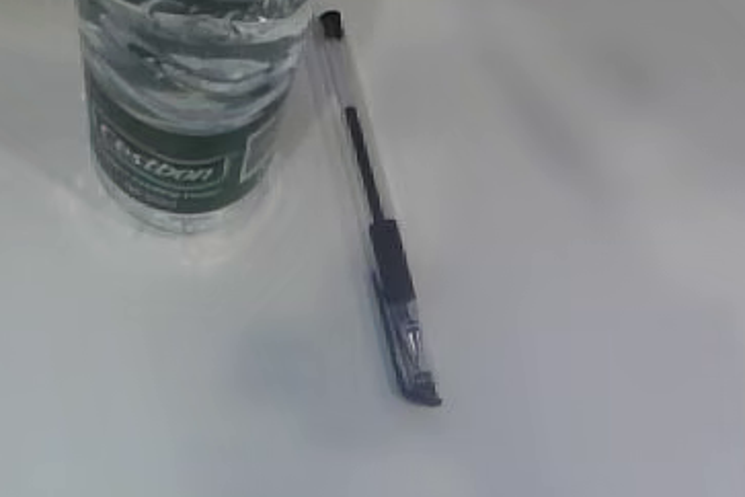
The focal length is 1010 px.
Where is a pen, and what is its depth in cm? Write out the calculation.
Pixel: (393, 280)
Edge pixels: (329, 11), (420, 403)
Size in the image = √((420 - 329)² + (403 - 11)²) = 402 px
Real size ≈ 15.0 cm
Distance from the camera = focal length · real size / size in the image = 1010 · 15.0 / 402 = 37.7 cm
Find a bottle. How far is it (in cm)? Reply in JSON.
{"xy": [191, 19], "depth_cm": 23.7}
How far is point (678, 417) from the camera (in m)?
0.36
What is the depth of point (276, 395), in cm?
33.9
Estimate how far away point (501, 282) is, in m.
0.36
